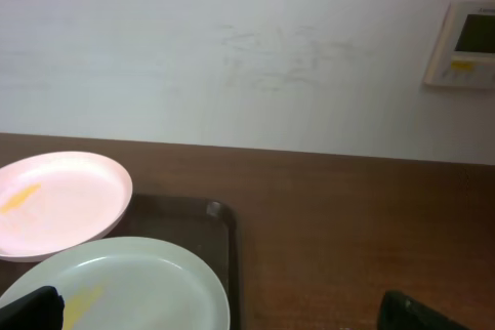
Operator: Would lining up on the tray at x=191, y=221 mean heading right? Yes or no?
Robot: no
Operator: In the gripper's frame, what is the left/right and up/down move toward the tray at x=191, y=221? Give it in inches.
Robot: left: 1.4 in; down: 5.6 in
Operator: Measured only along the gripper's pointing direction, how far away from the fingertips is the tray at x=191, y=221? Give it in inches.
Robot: 11.0 in
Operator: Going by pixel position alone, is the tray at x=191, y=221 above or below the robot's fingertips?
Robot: above
